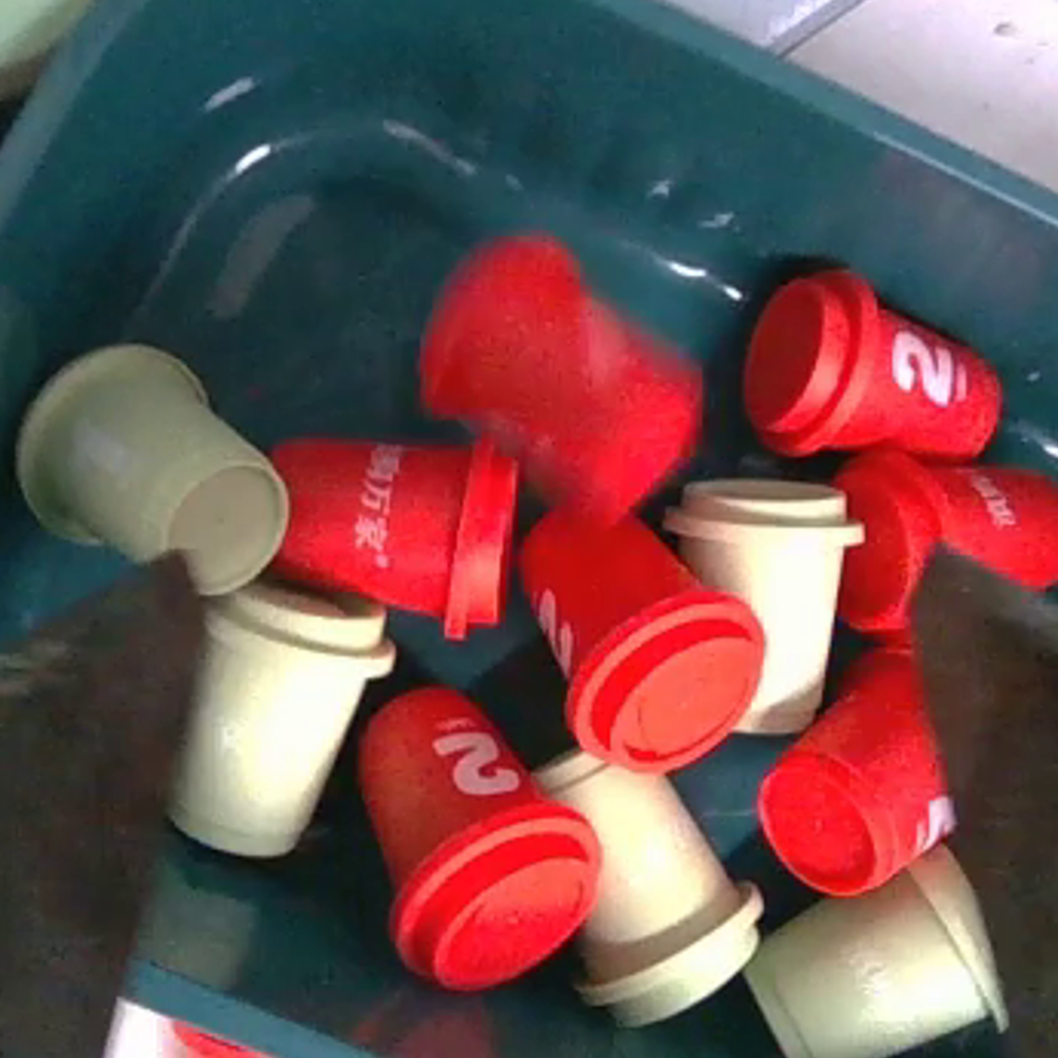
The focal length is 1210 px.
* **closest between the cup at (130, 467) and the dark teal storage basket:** The cup.
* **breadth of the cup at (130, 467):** 1.8in.
